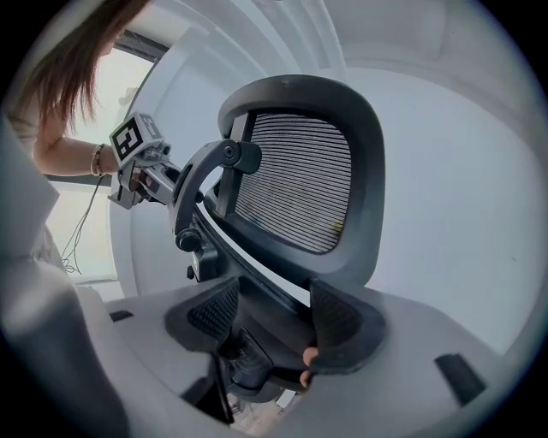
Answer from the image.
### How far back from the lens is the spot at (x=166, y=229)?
roughly 0.661 m

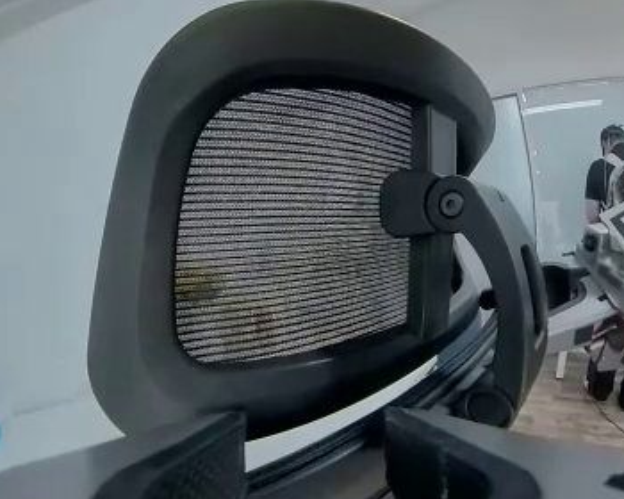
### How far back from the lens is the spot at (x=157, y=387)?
roughly 0.082 m

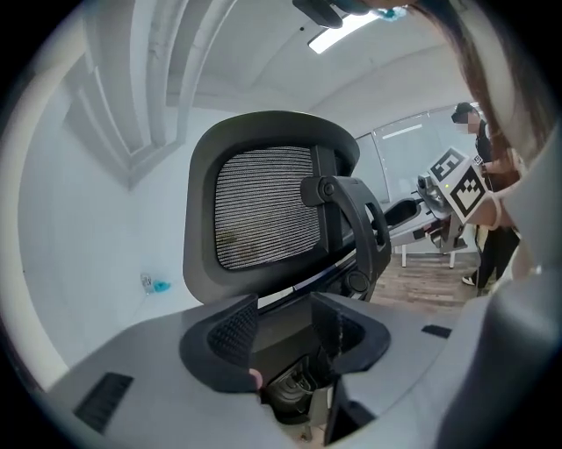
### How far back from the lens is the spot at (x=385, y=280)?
roughly 1.435 m

